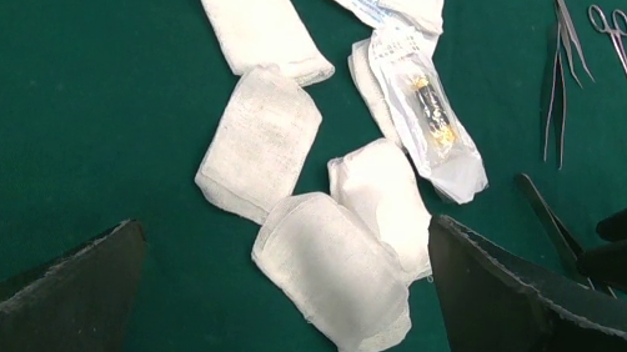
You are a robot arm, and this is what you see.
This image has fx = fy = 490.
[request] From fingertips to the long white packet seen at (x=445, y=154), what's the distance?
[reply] 165 millimeters.
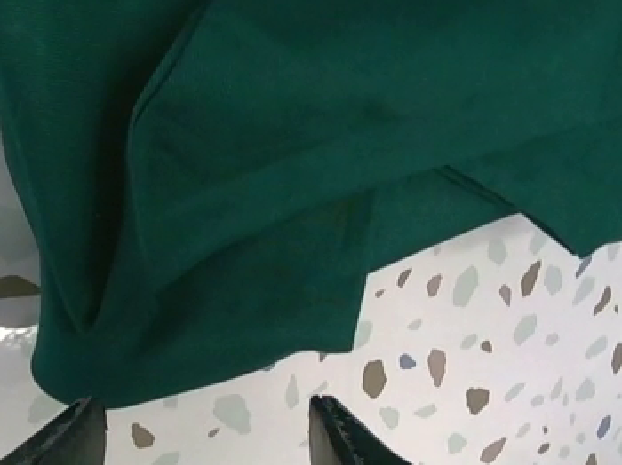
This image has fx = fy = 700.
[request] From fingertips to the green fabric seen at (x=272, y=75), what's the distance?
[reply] 89 millimeters.
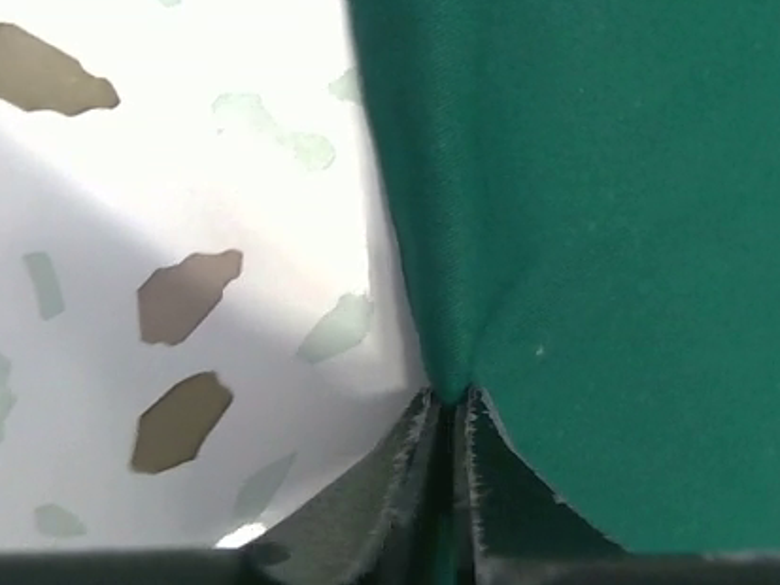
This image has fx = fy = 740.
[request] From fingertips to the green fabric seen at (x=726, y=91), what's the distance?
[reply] 97 millimeters.
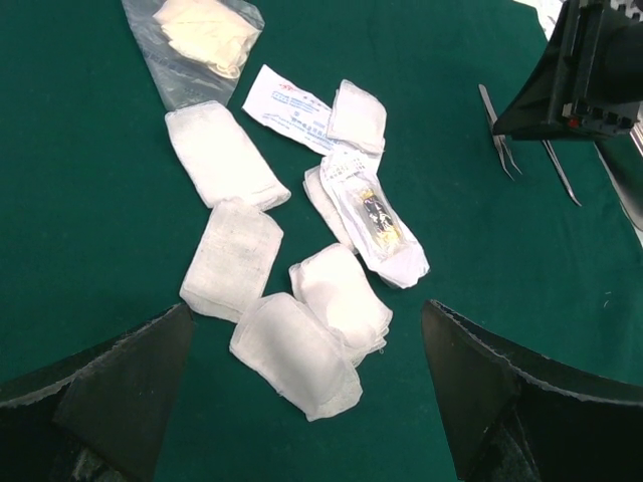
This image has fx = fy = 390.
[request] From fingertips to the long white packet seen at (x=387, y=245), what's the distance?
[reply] 153 millimeters.
